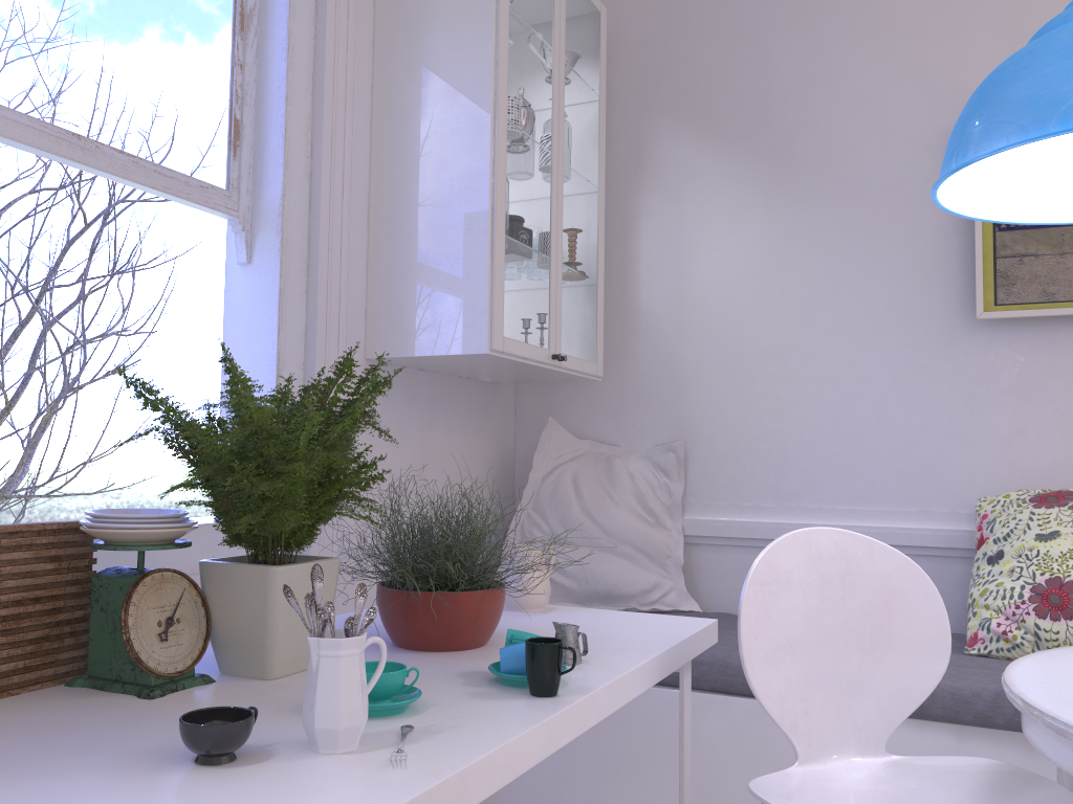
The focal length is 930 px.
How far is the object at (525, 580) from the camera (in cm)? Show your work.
Edge pixels: (538, 538), (531, 611)
True span ≈ 16.9 cm
Span in pixels = √((538 − 531)² + (611 − 538)²) = 73 px
Depth = focal length × true span / span in pixels = 930 × 16.9 / 73 = 215.3 cm
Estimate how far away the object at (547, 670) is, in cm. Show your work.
Edge pixels: (550, 637), (550, 697)
True span ≈ 8.6 cm
Span in pixels = 697 − 637 = 60 px
Depth = focal length × true span / span in pixels = 930 × 8.6 / 60 = 133.3 cm
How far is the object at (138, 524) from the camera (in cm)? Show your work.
Edge pixels: (80, 526), (197, 526)
True span ≈ 17.4 cm
Span in pixels = 197 − 80 = 117 px
Depth = focal length × true span / span in pixels = 930 × 17.4 / 117 = 138.3 cm
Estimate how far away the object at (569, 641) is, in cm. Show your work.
Edge pixels: (567, 623), (567, 662)
True span ≈ 6.7 cm
Span in pixels = 662 − 623 = 39 px
Depth = focal length × true span / span in pixels = 930 × 6.7 / 39 = 159.8 cm
